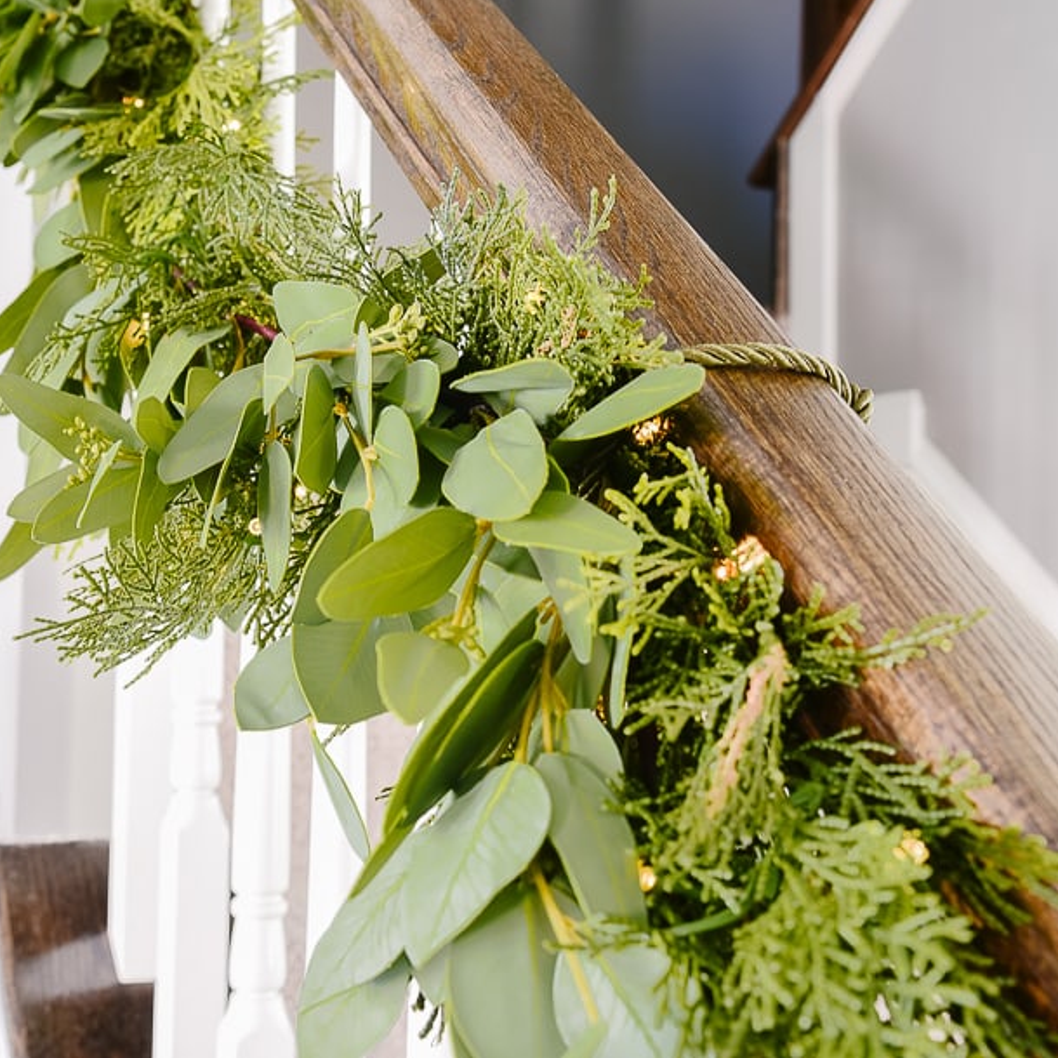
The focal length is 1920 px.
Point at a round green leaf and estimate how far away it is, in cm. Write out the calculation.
Location: (466, 725)
Edge pixels: (386, 833), (535, 615)
Span in the image = √((535 − 386)² + (833 − 615)²) = 264 px
Physical span ≈ 8.1 cm
Distance = focal length × physical span ÷ span in the image = 1920 × 8.1 ÷ 264 = 58.9 cm
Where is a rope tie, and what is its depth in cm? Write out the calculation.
Location: (780, 363)
Edge pixels: (685, 348), (869, 391)
Span in the image = √((869 − 685)² + (391 − 348)²) = 189 px
Physical span ≈ 6.4 cm
Distance = focal length × physical span ÷ span in the image = 1920 × 6.4 ÷ 189 = 65.0 cm
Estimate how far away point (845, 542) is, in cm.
58.6
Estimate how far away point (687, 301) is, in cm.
68.5
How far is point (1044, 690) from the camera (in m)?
0.557
